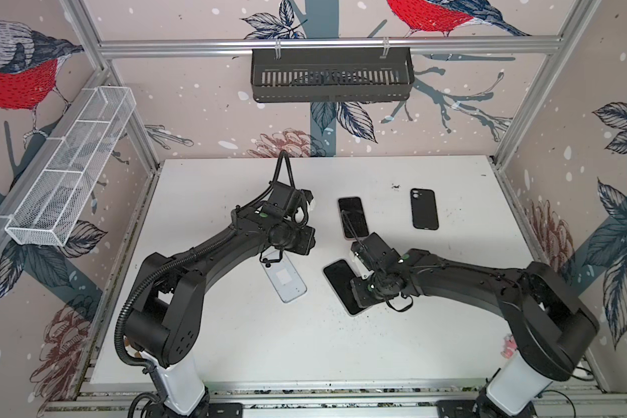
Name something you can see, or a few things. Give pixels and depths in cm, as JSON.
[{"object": "pink phone case", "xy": [354, 224], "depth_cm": 107.8}, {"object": "horizontal aluminium rail", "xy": [364, 44], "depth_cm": 98.6}]
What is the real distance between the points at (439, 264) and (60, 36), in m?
0.958
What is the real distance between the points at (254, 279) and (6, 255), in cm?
51.8
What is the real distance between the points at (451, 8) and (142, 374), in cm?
100.7
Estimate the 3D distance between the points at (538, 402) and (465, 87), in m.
0.812
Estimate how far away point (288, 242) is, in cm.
79.0
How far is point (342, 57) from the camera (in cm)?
95.2
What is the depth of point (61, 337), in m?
0.825
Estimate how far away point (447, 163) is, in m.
1.250
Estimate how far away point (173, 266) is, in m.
0.511
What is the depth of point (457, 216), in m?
1.088
